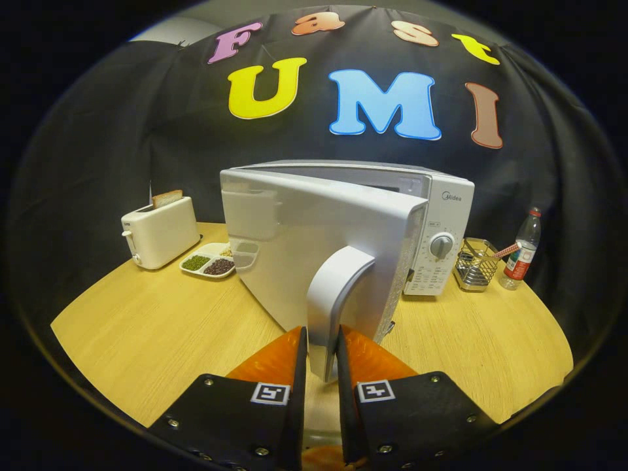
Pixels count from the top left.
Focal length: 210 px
[INFO] the microwave at (445, 223) z distance from camera: 26.7 cm
[INFO] sensor-to-point (347, 224) distance: 12.4 cm
[INFO] depth to point (249, 343): 26.1 cm
[INFO] closer: point (294, 382) or point (418, 258): point (294, 382)
